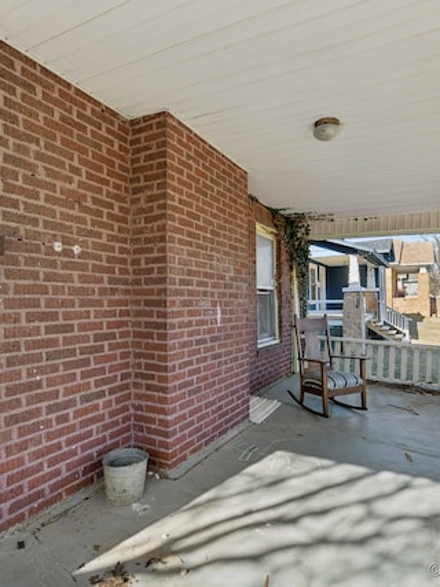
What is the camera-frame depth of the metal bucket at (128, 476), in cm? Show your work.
Edges: (125, 447), (125, 505)
Actual size across the line of sight ≈ 35.5 cm
Apparent size = 505 − 447 = 58 px
Focal length ≈ 370 px
Distance = focal length × actual size / apparent size = 370 × 35.5 / 58 = 226.5 cm
